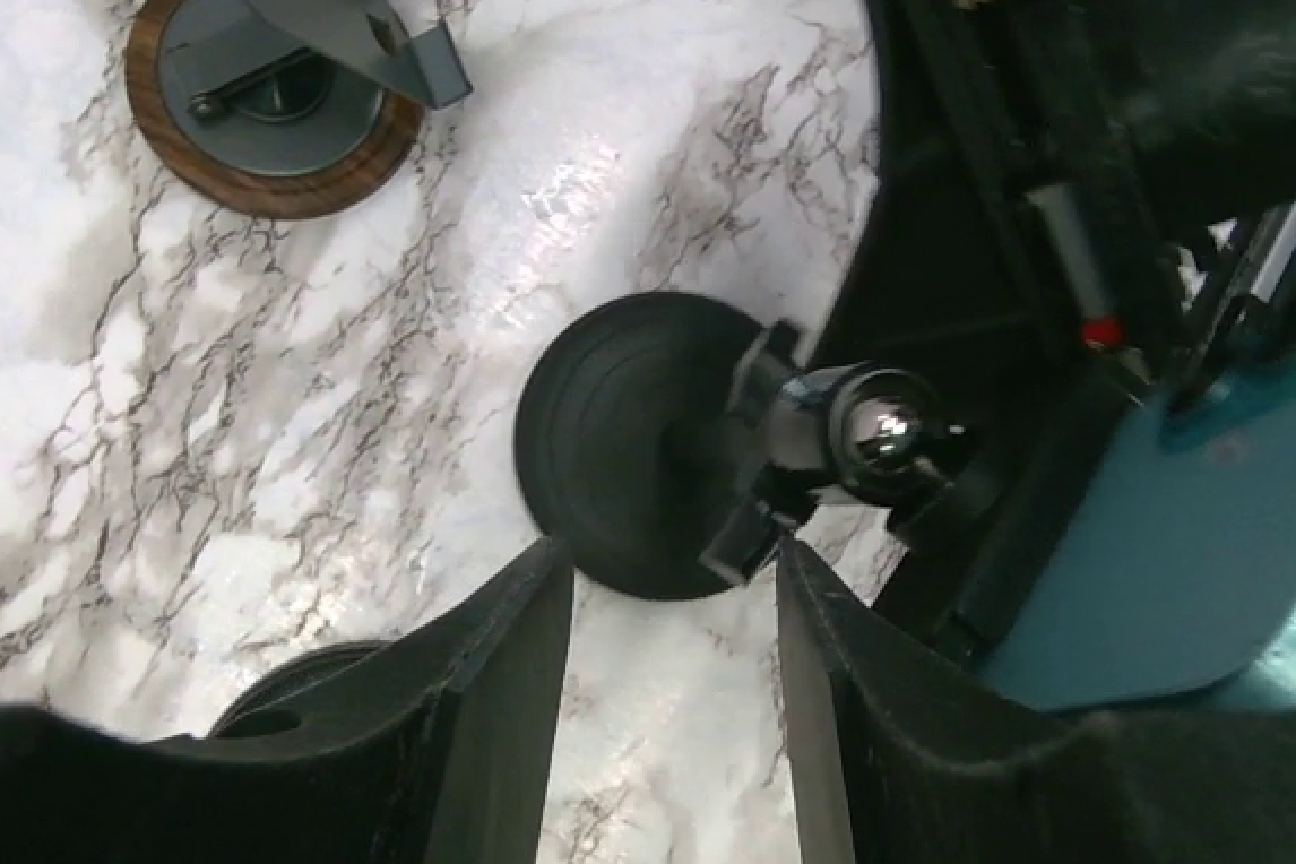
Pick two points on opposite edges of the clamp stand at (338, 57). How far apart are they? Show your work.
Actual size: about 10.9 cm
Edges: (127, 57), (458, 57)
Apparent size = 458 - 127 = 331 px
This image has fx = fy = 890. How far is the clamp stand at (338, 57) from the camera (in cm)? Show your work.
Distance = focal length * actual size / apparent size = 890 * 10.9 / 331 = 29.3 cm
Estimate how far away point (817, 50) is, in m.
0.35
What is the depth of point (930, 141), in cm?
17.4
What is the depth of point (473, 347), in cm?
31.6
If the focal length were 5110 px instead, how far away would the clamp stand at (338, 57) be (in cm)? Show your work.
Distance = focal length * actual size / apparent size = 5110 * 10.9 / 331 = 168.3 cm
